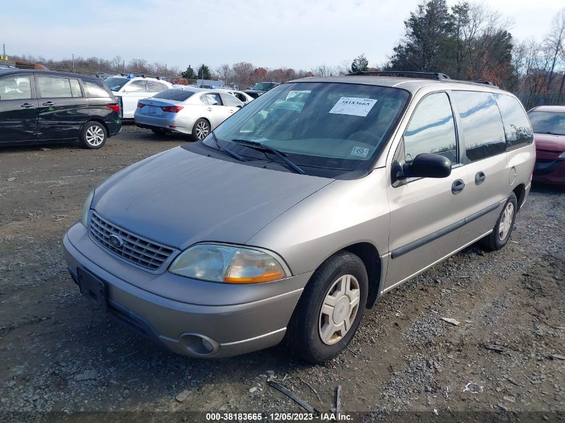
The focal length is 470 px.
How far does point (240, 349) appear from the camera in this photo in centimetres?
248

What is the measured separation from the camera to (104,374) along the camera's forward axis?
2756 mm

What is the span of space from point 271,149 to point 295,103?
0.69 meters

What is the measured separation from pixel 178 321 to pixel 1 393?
113cm

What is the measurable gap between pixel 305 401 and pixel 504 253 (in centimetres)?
364

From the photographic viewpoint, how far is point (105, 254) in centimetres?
273

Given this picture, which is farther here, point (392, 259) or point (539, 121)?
point (539, 121)

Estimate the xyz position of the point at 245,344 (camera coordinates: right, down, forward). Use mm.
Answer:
(-196, 708, 2477)

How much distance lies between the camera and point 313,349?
9.11 feet

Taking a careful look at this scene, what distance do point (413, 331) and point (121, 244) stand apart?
219cm

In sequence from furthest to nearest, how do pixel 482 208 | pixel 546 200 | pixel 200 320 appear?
1. pixel 546 200
2. pixel 482 208
3. pixel 200 320

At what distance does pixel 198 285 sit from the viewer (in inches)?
93.4

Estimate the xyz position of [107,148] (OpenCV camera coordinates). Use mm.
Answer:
(-4141, -1486, 11000)

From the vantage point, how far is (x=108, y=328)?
3.23 metres

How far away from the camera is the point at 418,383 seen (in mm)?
2867

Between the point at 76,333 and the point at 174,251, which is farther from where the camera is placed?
the point at 76,333

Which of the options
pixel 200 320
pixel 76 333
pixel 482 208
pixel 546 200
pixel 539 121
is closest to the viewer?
pixel 200 320

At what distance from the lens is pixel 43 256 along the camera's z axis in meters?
4.36

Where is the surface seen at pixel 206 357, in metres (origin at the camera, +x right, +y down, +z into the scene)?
(-0.40, 0.77, 2.46)

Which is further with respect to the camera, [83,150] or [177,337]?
[83,150]

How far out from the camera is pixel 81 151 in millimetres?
10336

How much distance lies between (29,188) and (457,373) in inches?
251

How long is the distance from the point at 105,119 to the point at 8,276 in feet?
24.4
